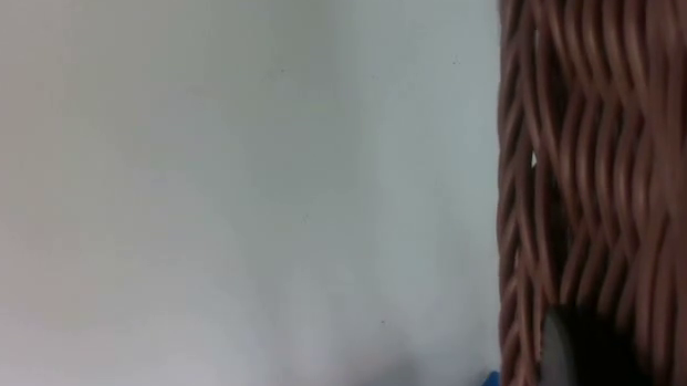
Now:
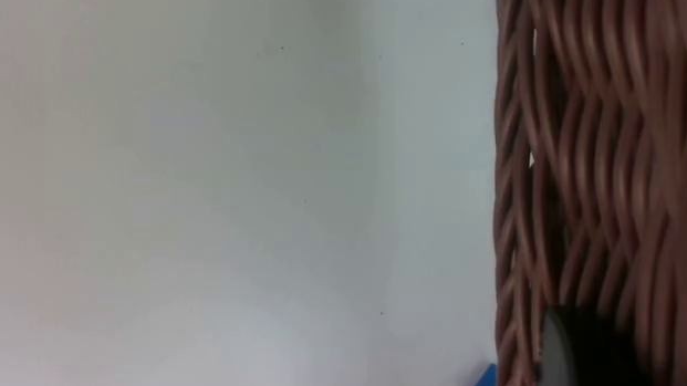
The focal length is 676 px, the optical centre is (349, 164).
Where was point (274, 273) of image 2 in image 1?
[279, 283]
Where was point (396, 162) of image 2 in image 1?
[393, 175]
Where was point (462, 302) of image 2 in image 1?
[462, 309]
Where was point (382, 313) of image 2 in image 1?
[383, 321]
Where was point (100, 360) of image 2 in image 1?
[115, 367]
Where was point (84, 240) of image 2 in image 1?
[99, 254]
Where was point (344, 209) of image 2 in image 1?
[344, 221]
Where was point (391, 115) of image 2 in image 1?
[386, 131]
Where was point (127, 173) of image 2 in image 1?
[138, 190]
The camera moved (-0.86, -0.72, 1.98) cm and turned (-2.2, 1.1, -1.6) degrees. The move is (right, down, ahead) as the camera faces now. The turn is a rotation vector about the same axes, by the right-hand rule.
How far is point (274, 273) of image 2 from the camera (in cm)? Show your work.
Same point in image 1: (279, 283)
Lens distortion: small
With the camera's turn undone = (279, 283) rotated by (2.2, -1.1, 1.6) degrees = (263, 254)
Disparity in y = 254 - 273 = -19 px
Pixels from centre = 254 - 164 = 90 px
Depth = (focal length * move down - pixels from centre * move ahead) / disparity = (676 * (-0.72) - 90 * 1.98) / (-19) = (-486.72 - 178.2) / (-19) = -664.92 / (-19) = 35.0 cm
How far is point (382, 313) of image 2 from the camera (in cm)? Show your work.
Same point in image 1: (383, 321)
Lens distortion: small
With the camera's turn undone = (383, 321) rotated by (2.2, -1.1, 1.6) degrees = (366, 294)
Disparity in y = 294 - 313 = -19 px
Pixels from centre = 294 - 164 = 130 px
Depth = (focal length * move down - pixels from centre * move ahead) / disparity = (676 * (-0.72) - 130 * 1.98) / (-19) = (-486.72 - 257.4) / (-19) = -744.12 / (-19) = 39.2 cm
